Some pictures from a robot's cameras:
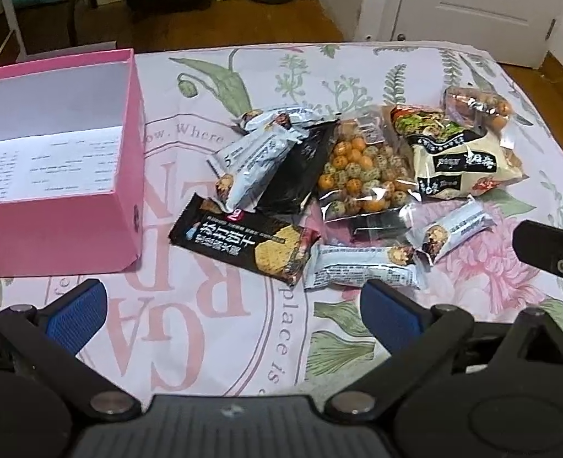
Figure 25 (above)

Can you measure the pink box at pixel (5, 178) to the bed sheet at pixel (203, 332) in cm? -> 30.0 centimetres.
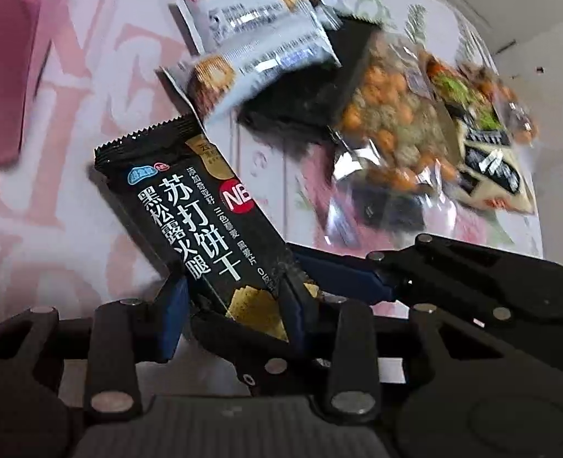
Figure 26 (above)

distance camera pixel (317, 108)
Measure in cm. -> 22.3 centimetres.
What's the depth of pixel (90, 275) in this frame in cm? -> 16.1 centimetres.
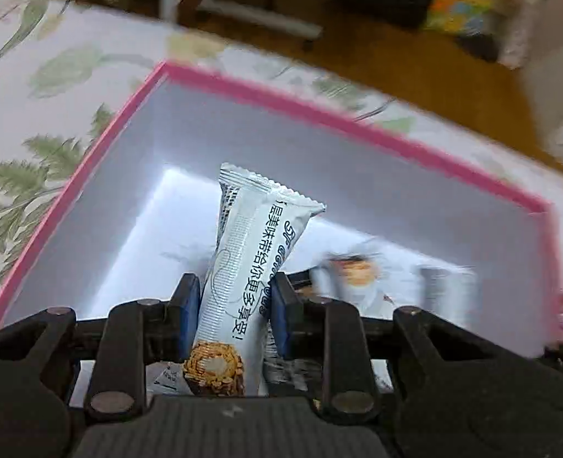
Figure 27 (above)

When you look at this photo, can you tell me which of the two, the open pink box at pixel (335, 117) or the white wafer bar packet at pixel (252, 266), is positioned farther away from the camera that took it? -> The open pink box.
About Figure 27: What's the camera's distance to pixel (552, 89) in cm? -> 119.7 centimetres.
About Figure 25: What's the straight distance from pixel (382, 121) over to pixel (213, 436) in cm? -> 45.4 centimetres.
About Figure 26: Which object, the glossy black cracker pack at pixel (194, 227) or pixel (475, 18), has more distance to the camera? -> Pixel (475, 18).
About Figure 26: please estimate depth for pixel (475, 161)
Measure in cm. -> 31.3 centimetres.
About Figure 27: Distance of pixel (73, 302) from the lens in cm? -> 22.5 centimetres.
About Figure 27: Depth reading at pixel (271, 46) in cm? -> 112.8 centimetres.
